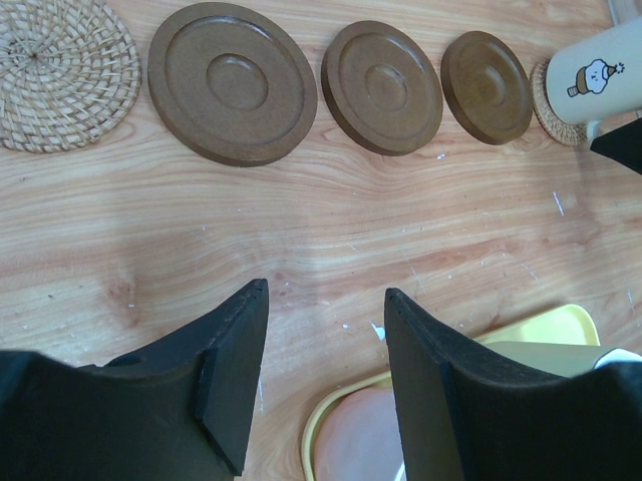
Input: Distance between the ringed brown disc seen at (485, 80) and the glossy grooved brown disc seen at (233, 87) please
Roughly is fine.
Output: ~10 inches
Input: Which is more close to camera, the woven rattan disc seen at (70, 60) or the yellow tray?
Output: the woven rattan disc
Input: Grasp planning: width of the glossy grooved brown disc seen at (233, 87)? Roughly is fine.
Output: ~4 inches
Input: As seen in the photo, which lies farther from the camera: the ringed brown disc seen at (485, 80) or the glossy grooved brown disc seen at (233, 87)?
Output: the ringed brown disc
